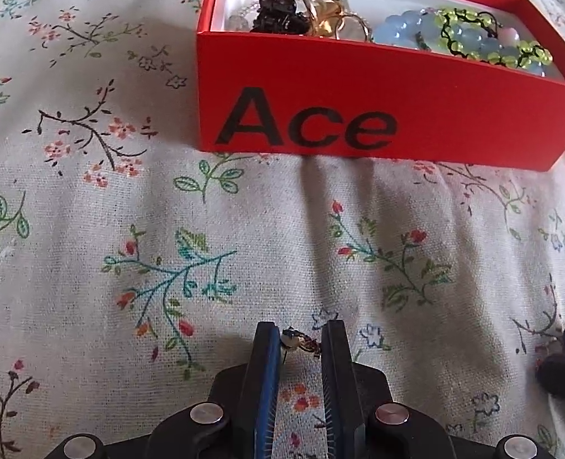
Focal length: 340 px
point (78, 286) camera depth (millimeters): 127
point (239, 107) camera distance (millimeters): 149
point (428, 377) distance from viewpoint (millimeters): 127
point (104, 364) camera depth (millimeters): 114
point (402, 383) camera depth (millimeters): 128
point (494, 129) camera depth (millimeters): 161
